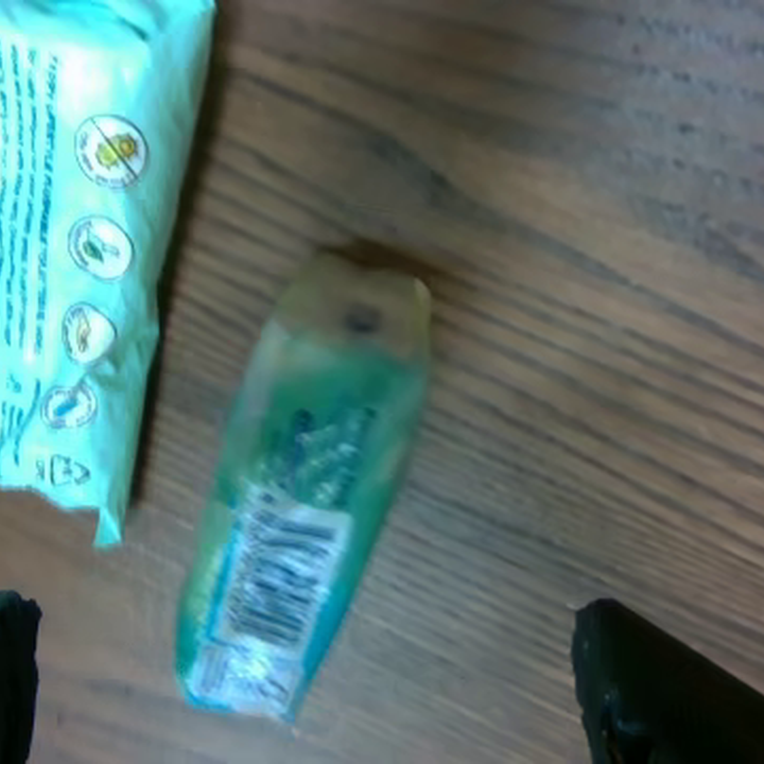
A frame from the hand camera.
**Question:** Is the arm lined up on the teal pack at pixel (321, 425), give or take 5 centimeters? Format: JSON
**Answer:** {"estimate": true}

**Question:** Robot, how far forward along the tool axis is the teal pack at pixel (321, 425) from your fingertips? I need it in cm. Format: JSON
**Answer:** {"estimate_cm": 1.7}

